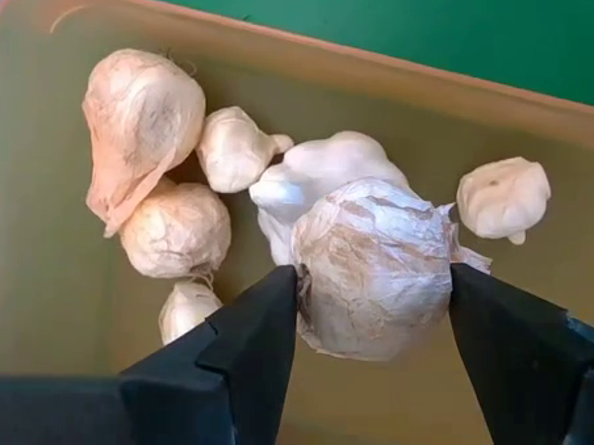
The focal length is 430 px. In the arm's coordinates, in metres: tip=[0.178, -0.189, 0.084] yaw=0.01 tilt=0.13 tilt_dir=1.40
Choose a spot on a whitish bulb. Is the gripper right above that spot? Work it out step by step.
Whitish bulb: pixel (373, 281)
Going straight down, the gripper lands at: (369, 287)
Offset right in the picture: about 0.000 m
Offset up in the picture: about 0.005 m
Picture right, in the arm's axes = (cos(yaw), sin(yaw)) = (cos(0.01), sin(0.01)) = (1.000, 0.010)
Picture up, in the arm's axes = (-sin(yaw), cos(yaw)) = (-0.010, 1.000)
Move = offset right * picture right + offset up * picture up = 0.000 * (1.000, 0.010) + 0.005 * (-0.010, 1.000) = (0.000, 0.005) m
New position = tip + move = (0.178, -0.189) + (0.000, 0.005) = (0.178, -0.184) m
Distance to move = sqrt(0.000^2 + 0.005^2) = 0.005 m
Lined up (within 0.02 m)? 0.005 < 0.02, so yes
